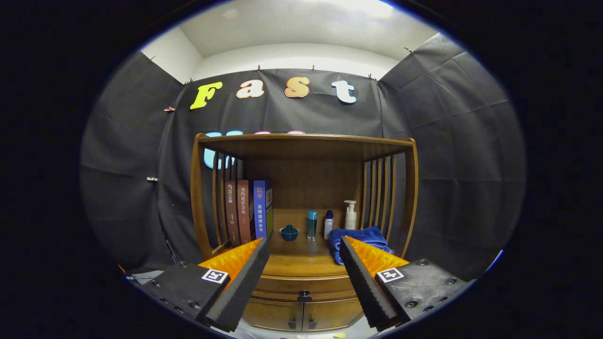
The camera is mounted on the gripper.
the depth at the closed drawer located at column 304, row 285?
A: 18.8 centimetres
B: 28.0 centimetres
B
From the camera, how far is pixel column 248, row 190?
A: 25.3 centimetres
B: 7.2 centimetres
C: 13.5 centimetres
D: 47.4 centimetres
D
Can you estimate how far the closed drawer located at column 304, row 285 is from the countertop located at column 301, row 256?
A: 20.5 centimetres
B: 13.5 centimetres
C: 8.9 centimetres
B
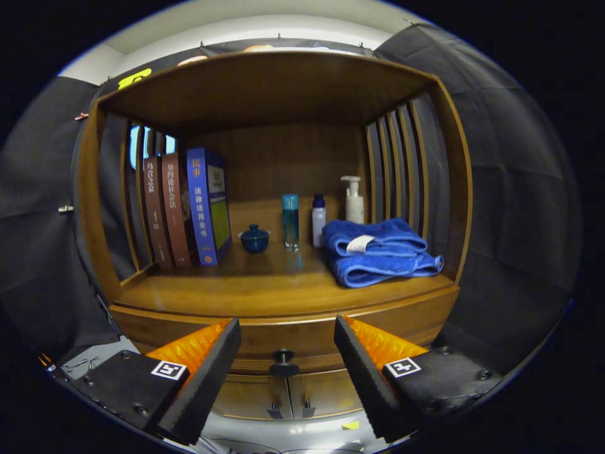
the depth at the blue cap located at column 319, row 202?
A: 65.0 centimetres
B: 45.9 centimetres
B
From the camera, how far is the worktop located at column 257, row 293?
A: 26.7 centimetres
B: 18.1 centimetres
A
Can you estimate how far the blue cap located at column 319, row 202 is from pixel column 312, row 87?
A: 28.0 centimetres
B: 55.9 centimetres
A
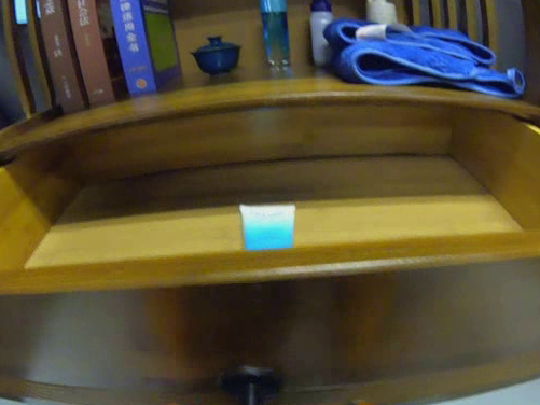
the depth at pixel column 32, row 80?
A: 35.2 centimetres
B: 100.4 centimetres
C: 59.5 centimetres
A
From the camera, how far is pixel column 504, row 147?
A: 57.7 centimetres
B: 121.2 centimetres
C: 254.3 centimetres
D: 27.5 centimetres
D
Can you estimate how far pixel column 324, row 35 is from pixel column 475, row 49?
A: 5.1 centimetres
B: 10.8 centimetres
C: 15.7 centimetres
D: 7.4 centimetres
C
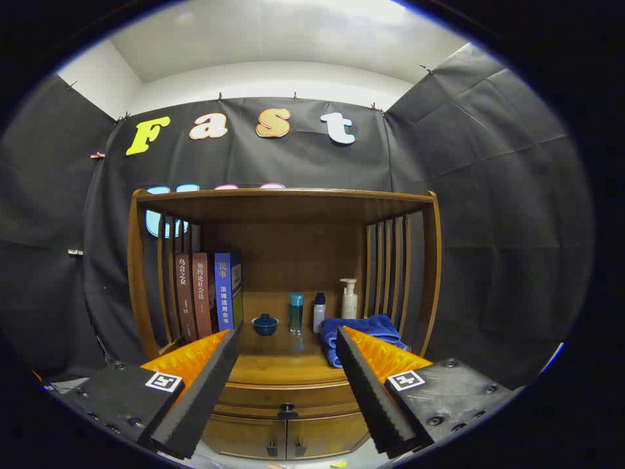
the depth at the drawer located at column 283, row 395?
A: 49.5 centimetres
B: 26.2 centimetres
B
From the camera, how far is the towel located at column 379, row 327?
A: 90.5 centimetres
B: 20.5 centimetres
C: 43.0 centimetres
C
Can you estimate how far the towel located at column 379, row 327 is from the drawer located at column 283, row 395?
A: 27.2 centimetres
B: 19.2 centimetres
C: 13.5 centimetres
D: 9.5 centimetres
A
